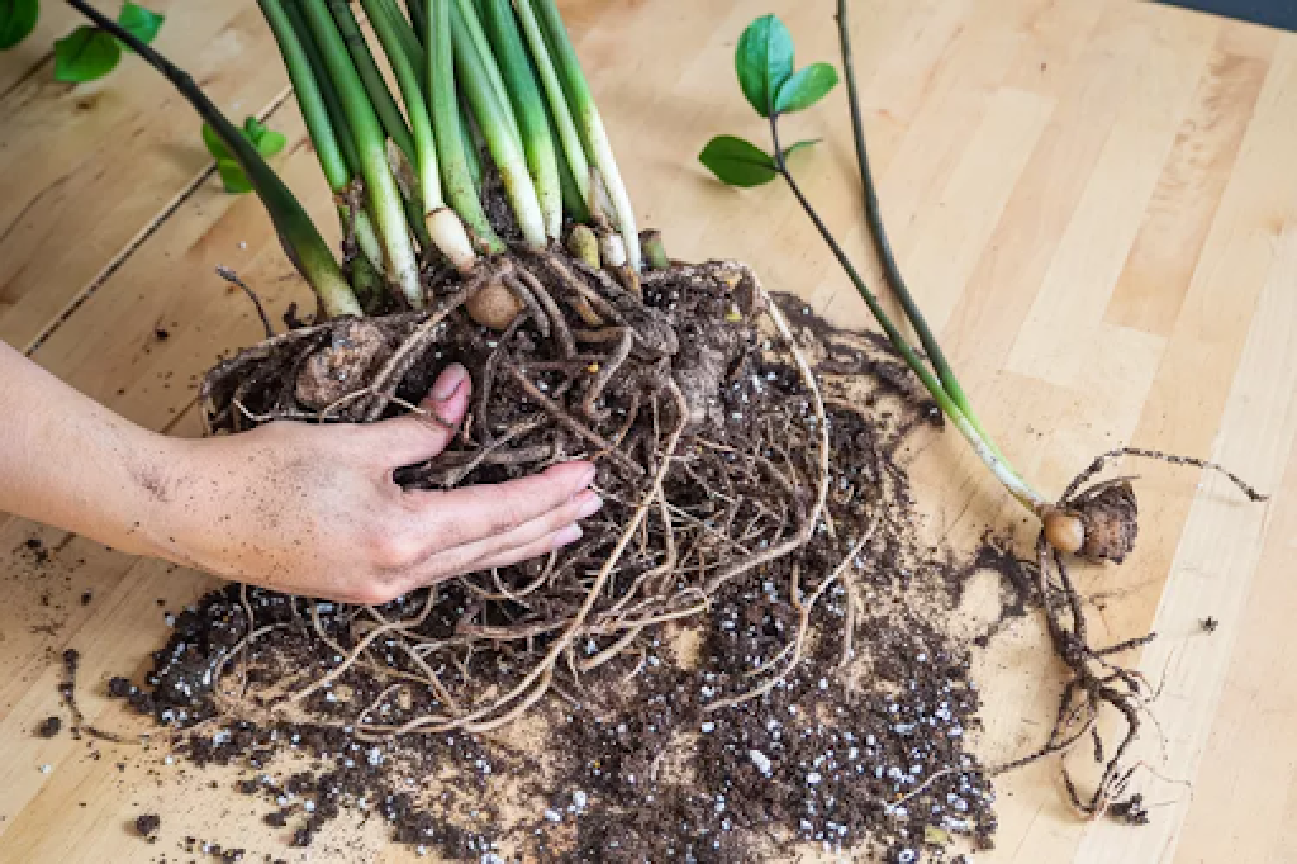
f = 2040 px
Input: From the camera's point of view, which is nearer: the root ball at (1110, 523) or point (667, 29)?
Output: the root ball at (1110, 523)
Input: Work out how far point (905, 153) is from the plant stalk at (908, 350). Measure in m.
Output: around 0.158 m
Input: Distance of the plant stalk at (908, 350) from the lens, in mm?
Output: around 881 mm
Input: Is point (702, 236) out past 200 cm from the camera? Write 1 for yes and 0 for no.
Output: 0
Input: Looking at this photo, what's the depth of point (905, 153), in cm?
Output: around 100.1 cm
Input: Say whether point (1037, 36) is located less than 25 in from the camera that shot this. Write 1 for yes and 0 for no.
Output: 0
